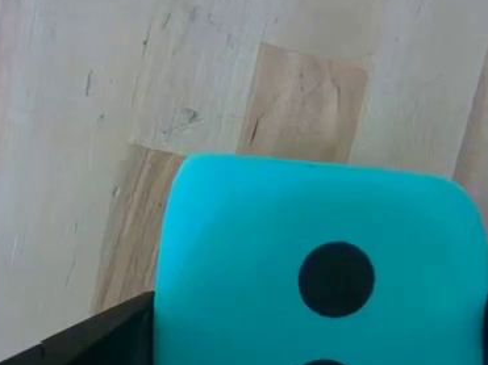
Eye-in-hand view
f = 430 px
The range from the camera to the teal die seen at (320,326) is 0.095 metres.
